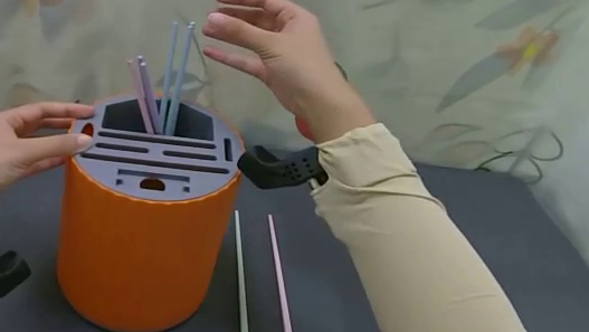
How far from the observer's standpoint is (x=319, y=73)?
421mm

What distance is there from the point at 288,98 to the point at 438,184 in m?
0.49

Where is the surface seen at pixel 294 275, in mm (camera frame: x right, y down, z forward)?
(-3, 130, 649)

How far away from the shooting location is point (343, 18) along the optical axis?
2.203 feet

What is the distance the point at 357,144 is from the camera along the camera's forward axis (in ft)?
1.31

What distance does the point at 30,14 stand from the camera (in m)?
0.61

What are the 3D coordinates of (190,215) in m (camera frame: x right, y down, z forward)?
(-0.078, 0.043, 0.426)

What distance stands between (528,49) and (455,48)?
9.3 centimetres

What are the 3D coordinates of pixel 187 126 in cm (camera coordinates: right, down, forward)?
(-9.4, -3.8, 49.6)

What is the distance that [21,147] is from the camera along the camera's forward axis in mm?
385

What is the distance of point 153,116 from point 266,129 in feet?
1.08

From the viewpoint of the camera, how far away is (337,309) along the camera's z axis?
0.63m

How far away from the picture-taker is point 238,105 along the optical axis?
2.460ft

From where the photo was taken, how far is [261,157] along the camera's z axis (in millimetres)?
434

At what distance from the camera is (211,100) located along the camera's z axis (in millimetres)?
758

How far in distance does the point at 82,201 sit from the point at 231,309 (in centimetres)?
24.0
